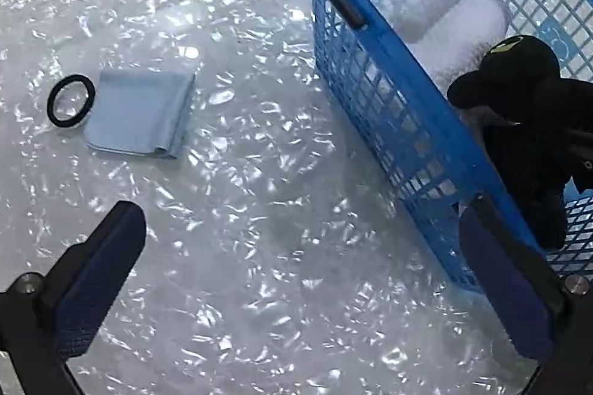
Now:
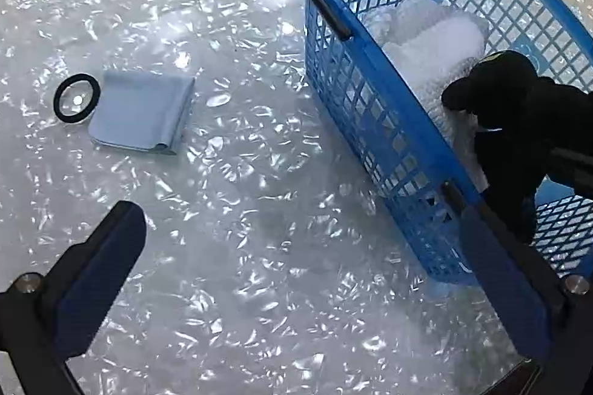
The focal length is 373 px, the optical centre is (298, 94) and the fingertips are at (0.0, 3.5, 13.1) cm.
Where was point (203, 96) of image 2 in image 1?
[204, 93]
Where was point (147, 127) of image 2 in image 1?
[145, 129]
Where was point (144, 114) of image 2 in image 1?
[142, 115]
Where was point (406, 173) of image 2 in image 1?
[429, 176]
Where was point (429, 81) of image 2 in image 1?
[451, 70]
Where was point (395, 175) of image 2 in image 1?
[417, 179]
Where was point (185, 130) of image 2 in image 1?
[186, 131]
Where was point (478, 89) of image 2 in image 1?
[499, 78]
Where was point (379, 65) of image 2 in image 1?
[395, 53]
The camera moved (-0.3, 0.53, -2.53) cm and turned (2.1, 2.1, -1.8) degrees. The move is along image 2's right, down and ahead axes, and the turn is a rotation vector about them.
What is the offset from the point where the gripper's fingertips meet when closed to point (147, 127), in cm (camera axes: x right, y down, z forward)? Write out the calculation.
Same point in image 1: (145, 129)
Lens distortion: small
Without the rotation = (145, 129) rotated by (-2.1, -2.1, 1.8) degrees = (127, 138)
Shift in x = 127 - 147 = -20 px
Pixels from centre = 127 - 298 = -171 px
Depth = (focal length * move right - pixels from centre * move ahead) / shift = (373 * (-0.3) - (-171) * (-2.53)) / (-20) = (-111.9 - 432.63) / (-20) = -544.53 / (-20) = 27.2 cm
Right of the camera: about -11.8 cm
Down from the camera: about 2.6 cm
From the fingertips = (right, down, depth) - fingertips = (-11.8, 2.6, 27.2) - (0.0, 3.5, 13.1) = (-11.8, -0.9, 14.1) cm
Between the fingers? no
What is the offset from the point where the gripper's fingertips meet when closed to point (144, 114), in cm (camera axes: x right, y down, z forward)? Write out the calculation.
Same point in image 1: (142, 115)
Lens distortion: small
Without the rotation = (142, 115) rotated by (-2.1, -2.1, 1.8) degrees = (124, 124)
Shift in x = 124 - 144 = -20 px
Pixels from centre = 124 - 298 = -174 px
Depth = (focal length * move right - pixels from centre * move ahead) / shift = (373 * (-0.3) - (-174) * (-2.53)) / (-20) = (-111.9 - 440.22) / (-20) = -552.12 / (-20) = 27.6 cm
Right of the camera: about -12.2 cm
Down from the camera: about 1.6 cm
From the fingertips = (right, down, depth) - fingertips = (-12.2, 1.6, 27.6) - (0.0, 3.5, 13.1) = (-12.2, -1.9, 14.5) cm
Between the fingers? no
